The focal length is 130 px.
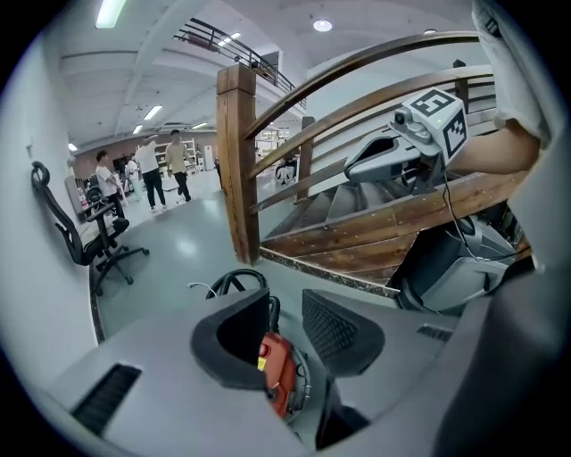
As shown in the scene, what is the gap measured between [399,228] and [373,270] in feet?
1.072

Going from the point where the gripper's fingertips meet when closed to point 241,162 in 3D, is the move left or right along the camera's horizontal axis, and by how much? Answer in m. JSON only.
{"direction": "left", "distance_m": 0.240}

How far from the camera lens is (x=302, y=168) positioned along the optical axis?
6.149 ft

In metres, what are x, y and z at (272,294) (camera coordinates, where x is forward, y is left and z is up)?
(0.859, 0.085, -0.471)

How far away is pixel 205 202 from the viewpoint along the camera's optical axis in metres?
2.294

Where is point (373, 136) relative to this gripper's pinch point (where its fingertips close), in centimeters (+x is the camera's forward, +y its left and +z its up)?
(6.1, -13.4, 19.7)

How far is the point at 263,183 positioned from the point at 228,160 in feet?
9.583

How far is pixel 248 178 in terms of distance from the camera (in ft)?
2.417

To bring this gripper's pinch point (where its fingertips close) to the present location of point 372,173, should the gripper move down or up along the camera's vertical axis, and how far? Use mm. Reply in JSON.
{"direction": "up", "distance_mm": 124}

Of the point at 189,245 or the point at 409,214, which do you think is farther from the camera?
the point at 189,245

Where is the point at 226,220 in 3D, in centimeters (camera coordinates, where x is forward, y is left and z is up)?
(171.2, 78.5, 7.2)

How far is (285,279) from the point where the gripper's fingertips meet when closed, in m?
0.926

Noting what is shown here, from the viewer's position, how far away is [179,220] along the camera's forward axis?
5.522 ft

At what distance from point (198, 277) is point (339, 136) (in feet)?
7.334

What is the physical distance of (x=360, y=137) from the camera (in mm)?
1396

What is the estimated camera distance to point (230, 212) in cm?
85.4

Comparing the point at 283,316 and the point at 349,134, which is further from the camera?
the point at 349,134

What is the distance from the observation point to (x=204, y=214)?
1.848 meters

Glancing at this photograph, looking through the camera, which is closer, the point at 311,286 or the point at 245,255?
the point at 311,286

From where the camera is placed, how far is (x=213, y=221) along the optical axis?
1.666 m

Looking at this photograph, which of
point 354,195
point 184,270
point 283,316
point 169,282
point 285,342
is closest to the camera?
point 285,342

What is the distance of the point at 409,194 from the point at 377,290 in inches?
26.53

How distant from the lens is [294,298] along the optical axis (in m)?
0.832

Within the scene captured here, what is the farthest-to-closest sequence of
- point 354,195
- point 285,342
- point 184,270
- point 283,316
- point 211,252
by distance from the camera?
point 354,195, point 211,252, point 184,270, point 283,316, point 285,342

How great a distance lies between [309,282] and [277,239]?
0.401 metres

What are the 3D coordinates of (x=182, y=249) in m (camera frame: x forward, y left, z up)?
(1.164, 1.039, -0.245)

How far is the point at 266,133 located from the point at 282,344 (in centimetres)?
571.6
